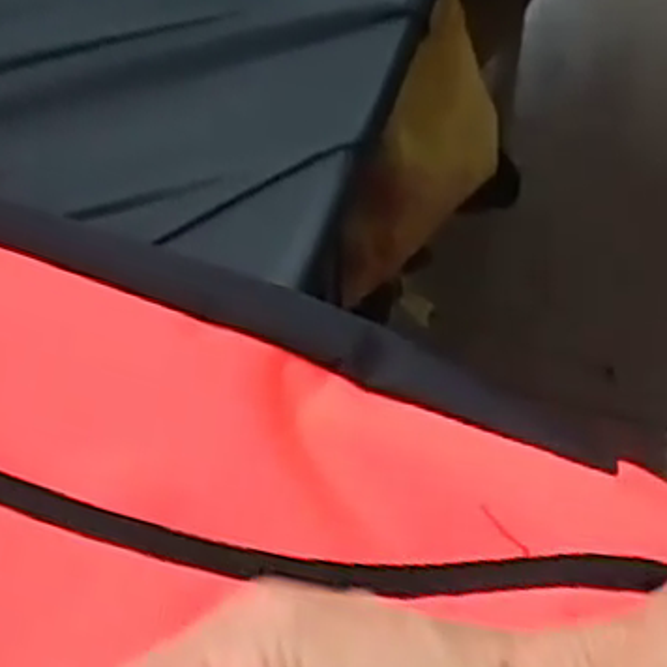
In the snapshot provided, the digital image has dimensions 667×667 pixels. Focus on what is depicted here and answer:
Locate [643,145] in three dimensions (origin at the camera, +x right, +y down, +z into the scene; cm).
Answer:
(40.1, -24.4, 157.7)

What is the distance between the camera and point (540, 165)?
1.52 meters

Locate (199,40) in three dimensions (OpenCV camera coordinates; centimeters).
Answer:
(-5.6, -12.2, 49.3)

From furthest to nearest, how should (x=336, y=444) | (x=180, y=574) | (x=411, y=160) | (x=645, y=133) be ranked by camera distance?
(x=645, y=133), (x=411, y=160), (x=336, y=444), (x=180, y=574)

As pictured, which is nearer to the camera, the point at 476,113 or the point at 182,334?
the point at 182,334

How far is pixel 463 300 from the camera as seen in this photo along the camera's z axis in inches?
50.29

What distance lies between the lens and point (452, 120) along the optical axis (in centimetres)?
87.0

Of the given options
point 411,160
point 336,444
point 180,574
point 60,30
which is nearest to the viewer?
point 180,574

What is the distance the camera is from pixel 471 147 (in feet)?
2.95

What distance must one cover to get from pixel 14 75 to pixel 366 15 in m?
0.15

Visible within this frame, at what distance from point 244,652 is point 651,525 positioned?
14.3 cm

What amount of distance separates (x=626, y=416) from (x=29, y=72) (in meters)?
0.91

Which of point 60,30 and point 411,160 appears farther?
point 411,160

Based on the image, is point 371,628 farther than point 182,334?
No

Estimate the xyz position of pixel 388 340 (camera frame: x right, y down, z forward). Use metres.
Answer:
(0.017, 0.002, 0.384)

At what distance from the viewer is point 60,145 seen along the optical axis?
0.45 meters

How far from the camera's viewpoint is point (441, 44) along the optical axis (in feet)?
2.59

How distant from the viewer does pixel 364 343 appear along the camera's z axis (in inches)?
15.03

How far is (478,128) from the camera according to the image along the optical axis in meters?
0.89

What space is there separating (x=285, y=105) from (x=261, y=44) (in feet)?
0.14

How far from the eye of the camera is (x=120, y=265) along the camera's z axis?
37.9 cm

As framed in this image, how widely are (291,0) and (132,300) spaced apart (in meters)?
0.21

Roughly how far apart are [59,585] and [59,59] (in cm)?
24.8
